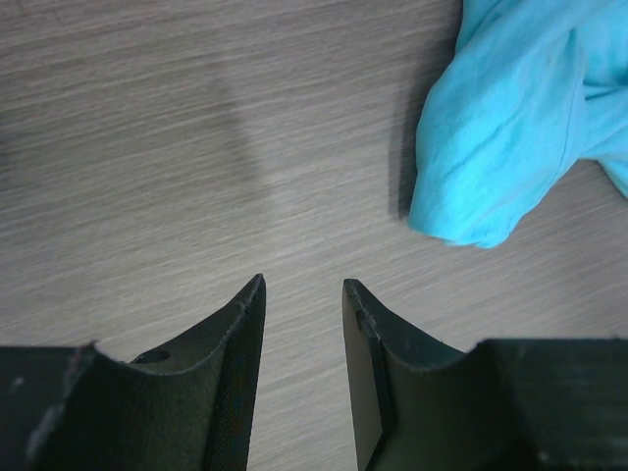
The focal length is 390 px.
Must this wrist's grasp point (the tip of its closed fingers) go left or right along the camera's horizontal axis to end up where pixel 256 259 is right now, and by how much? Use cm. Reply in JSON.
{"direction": "left", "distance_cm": 3.4}

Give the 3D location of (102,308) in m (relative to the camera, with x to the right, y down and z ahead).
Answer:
(-0.129, 0.043, 0.231)

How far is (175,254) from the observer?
9.18 inches

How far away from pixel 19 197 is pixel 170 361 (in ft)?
0.62

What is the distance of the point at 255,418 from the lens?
0.941ft

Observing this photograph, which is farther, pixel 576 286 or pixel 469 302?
pixel 576 286

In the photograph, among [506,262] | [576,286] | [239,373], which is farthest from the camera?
[576,286]

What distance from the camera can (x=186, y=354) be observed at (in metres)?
0.08

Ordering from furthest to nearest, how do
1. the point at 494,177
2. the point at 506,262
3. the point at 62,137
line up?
1. the point at 506,262
2. the point at 494,177
3. the point at 62,137

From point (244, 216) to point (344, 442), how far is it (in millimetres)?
212

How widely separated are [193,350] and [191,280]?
0.559 feet

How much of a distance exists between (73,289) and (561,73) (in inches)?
12.38

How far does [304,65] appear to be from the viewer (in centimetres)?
22.0

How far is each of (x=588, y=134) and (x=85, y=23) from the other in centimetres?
30.3

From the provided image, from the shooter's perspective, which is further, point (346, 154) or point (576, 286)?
point (576, 286)

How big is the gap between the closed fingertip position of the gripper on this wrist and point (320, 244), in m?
0.11

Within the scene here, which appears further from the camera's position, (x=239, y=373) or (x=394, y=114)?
(x=394, y=114)

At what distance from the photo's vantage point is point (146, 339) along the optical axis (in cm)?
24.5

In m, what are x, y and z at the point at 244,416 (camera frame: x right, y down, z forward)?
(-0.018, 0.045, 0.096)

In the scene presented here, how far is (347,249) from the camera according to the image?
0.26m

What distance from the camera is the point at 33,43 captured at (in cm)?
18.4

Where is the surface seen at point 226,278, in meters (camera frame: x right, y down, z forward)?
(-0.057, 0.026, 0.247)

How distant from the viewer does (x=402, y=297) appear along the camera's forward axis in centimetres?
28.9

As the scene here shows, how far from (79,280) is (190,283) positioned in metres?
0.06

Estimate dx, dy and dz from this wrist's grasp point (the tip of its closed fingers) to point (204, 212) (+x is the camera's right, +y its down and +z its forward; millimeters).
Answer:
(-63, -33, 81)

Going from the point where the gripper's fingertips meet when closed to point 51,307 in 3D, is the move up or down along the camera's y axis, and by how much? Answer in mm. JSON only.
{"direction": "down", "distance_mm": 23}

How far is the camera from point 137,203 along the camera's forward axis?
219 mm
